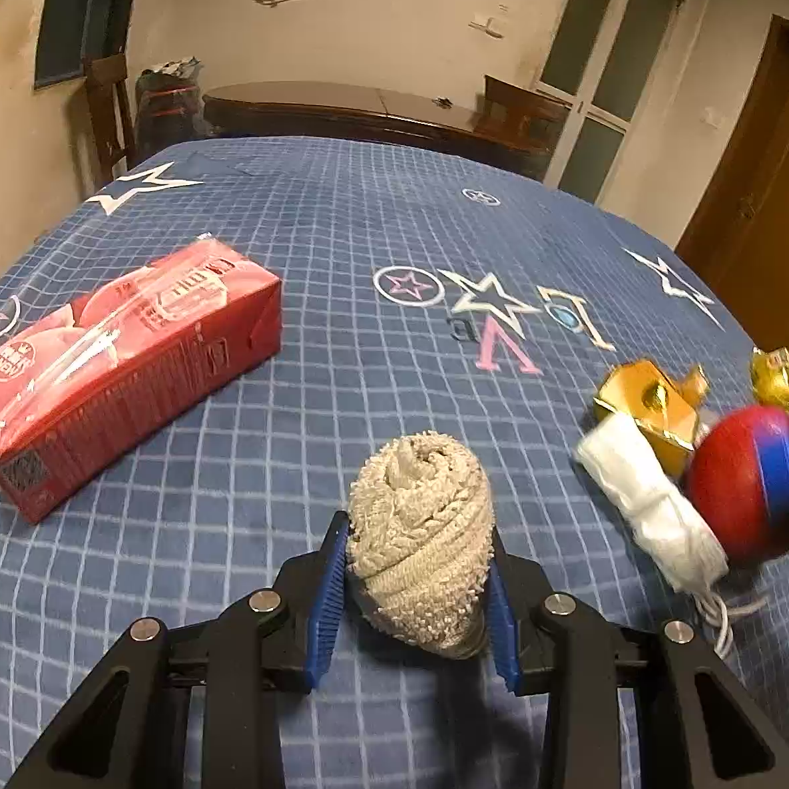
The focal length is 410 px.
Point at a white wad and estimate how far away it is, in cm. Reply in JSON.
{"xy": [652, 501], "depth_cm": 13.4}
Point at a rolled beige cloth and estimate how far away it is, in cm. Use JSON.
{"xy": [421, 568], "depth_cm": 8.9}
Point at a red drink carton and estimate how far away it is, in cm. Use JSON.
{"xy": [126, 368], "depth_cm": 9.9}
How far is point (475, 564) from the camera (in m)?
0.093
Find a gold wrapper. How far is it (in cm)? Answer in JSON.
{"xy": [652, 401], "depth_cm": 15.7}
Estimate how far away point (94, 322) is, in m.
0.102
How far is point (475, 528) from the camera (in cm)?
9.7
